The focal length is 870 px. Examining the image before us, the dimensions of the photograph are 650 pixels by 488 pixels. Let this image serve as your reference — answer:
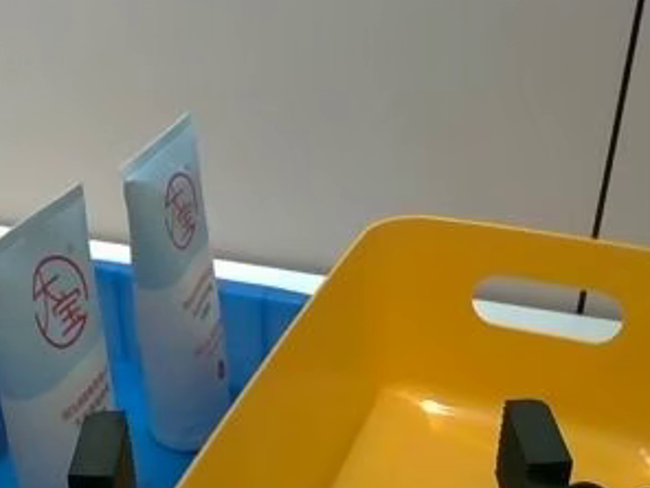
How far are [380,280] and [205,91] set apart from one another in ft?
0.72

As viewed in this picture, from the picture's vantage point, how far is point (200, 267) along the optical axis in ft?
1.38

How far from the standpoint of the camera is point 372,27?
1.787 ft

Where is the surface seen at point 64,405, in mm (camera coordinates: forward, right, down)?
(337, -104, 65)

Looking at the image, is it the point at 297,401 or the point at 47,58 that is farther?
the point at 47,58

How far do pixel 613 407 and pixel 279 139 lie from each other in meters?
0.29

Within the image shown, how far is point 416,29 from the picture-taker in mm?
537

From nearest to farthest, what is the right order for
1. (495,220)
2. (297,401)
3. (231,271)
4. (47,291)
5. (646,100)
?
(47,291) < (297,401) < (646,100) < (495,220) < (231,271)

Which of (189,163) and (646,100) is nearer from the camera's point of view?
(189,163)

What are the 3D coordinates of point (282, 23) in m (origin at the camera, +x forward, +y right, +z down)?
(0.561, -0.028, -0.138)

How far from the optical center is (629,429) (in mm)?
433

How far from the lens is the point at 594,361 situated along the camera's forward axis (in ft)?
1.41

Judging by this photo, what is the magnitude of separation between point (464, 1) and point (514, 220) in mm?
140

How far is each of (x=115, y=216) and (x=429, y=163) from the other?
25.4 cm

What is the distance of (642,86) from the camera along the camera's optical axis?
505mm

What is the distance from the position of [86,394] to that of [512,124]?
31.5 centimetres

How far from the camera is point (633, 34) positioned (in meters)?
0.50

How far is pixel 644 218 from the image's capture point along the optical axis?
0.54 metres

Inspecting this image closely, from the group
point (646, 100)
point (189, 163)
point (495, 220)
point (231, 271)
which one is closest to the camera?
point (189, 163)

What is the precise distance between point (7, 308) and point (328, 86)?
12.31 inches

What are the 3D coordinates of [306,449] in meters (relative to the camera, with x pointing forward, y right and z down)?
(0.381, -0.009, 0.092)

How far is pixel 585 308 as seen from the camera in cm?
58.2

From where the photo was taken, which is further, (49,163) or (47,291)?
(49,163)
